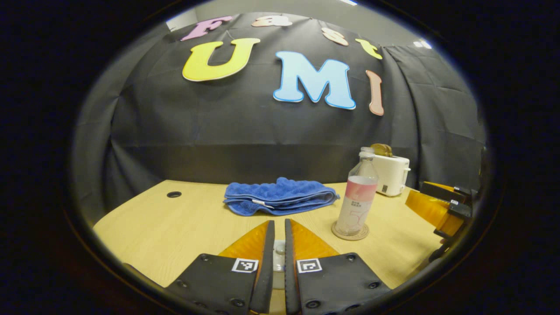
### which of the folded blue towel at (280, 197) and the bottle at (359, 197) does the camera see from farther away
The folded blue towel is further.

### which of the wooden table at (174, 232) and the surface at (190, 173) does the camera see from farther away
The surface at (190, 173) is further.

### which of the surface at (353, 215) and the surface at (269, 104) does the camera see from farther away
The surface at (269, 104) is further.

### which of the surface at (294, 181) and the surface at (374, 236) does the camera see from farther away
The surface at (294, 181) is further.

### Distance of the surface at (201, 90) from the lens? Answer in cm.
The depth is 42.9 centimeters.

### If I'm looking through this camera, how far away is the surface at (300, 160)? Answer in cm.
Approximately 53.7 centimeters.

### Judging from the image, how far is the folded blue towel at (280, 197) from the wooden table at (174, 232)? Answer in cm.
My estimate is 30.0 centimeters.

